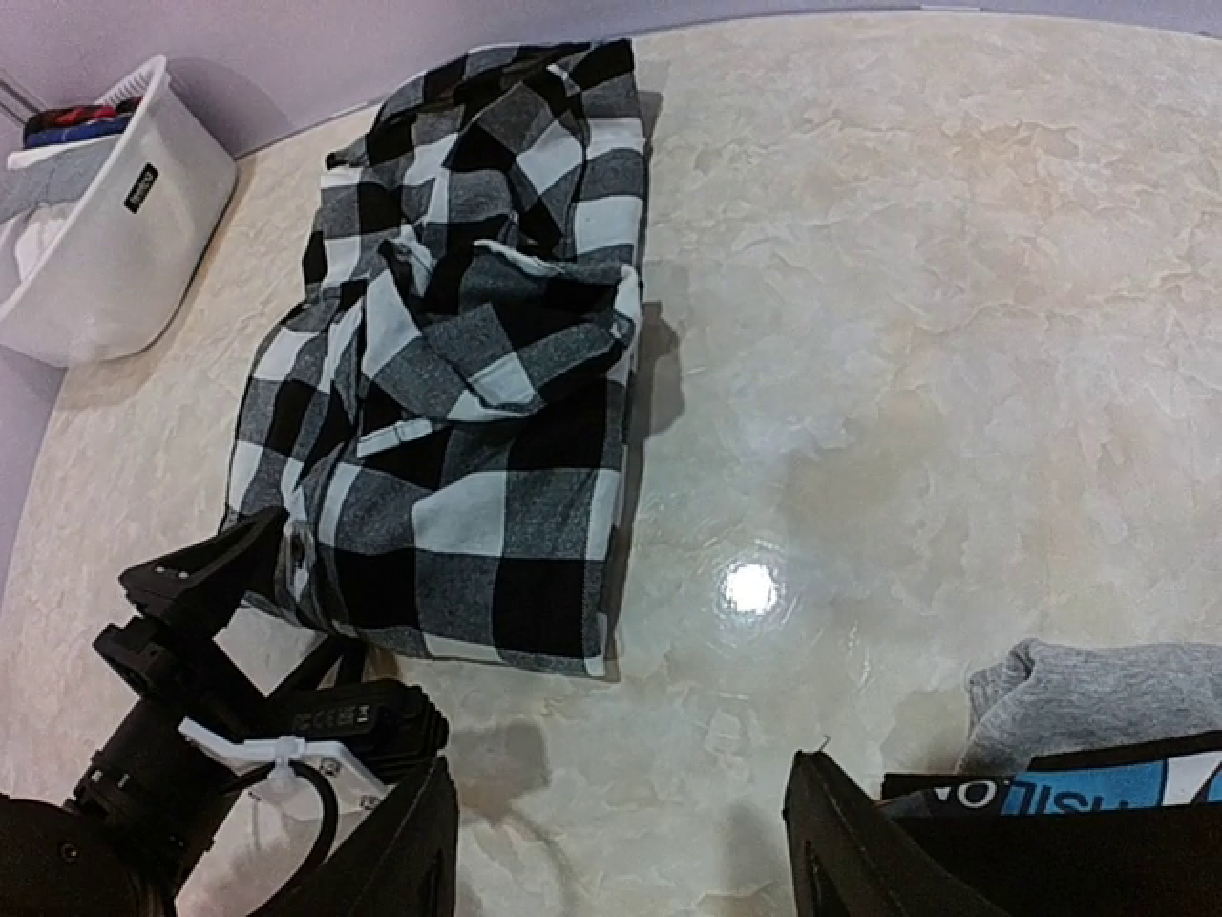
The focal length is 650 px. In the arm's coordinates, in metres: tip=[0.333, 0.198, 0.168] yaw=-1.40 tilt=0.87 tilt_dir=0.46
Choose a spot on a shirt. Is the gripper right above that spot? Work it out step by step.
Shirt: pixel (459, 402)
Going straight down, the gripper lands at: (755, 739)
Gap right in the image ≈ -0.101 m
Gap up in the image ≈ 0.134 m
Image right, in the arm's axes = (cos(yaw), sin(yaw)) = (cos(-1.40), sin(-1.40)) = (0.170, -0.985)
Image up, in the arm's axes = (-sin(yaw), cos(yaw)) = (0.985, 0.170)
Move = gap right · image right + gap up · image up = -0.101 · (0.170, -0.985) + 0.134 · (0.985, 0.170) = (0.115, 0.122) m
Goal = tip + move = (0.333, 0.198) + (0.115, 0.122) = (0.448, 0.320) m
Length of the move = √(0.115² + 0.122²) = 0.168 m
Lined up (within 0.02 m)? 0.168 ≥ 0.02, so no
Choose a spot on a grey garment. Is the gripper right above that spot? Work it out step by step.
Grey garment: pixel (1098, 698)
Going straight down, the gripper lands at: (755, 739)
Gap right in the image ≈ 0.124 m
Gap up in the image ≈ -0.001 m
Image right, in the arm's axes = (cos(yaw), sin(yaw)) = (cos(-1.40), sin(-1.40)) = (0.170, -0.985)
Image up, in the arm's axes = (-sin(yaw), cos(yaw)) = (0.985, 0.170)
Move = gap right · image right + gap up · image up = 0.124 · (0.170, -0.985) + (-0.001) · (0.985, 0.170) = (0.020, -0.122) m
Goal = tip + move = (0.333, 0.198) + (0.020, -0.122) = (0.353, 0.076) m
Length of the move = √(0.020² + (-0.122)²) = 0.124 m
Lined up (within 0.02 m)? 0.124 ≥ 0.02, so no
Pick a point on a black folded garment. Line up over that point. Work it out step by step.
Black folded garment: pixel (993, 858)
Going straight down, the gripper lands at: (755, 739)
Gap right in the image ≈ 0.079 m
Gap up in the image ≈ -0.044 m
Image right, in the arm's axes = (cos(yaw), sin(yaw)) = (cos(-1.40), sin(-1.40)) = (0.170, -0.985)
Image up, in the arm's axes = (-sin(yaw), cos(yaw)) = (0.985, 0.170)
Move = gap right · image right + gap up · image up = 0.079 · (0.170, -0.985) + (-0.044) · (0.985, 0.170) = (-0.030, -0.085) m
Goal = tip + move = (0.333, 0.198) + (-0.030, -0.085) = (0.303, 0.113) m
Length of the move = √((-0.030)² + (-0.085)²) = 0.090 m
Lined up already (within 0.02 m)? 0.090 ≥ 0.02, so no
